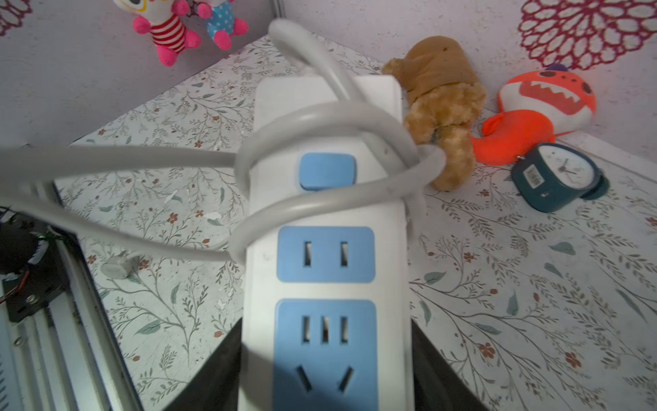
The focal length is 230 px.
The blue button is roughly 1.2 centimeters across.
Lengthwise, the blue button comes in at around 1.9 centimeters.
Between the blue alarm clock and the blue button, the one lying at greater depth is the blue alarm clock.
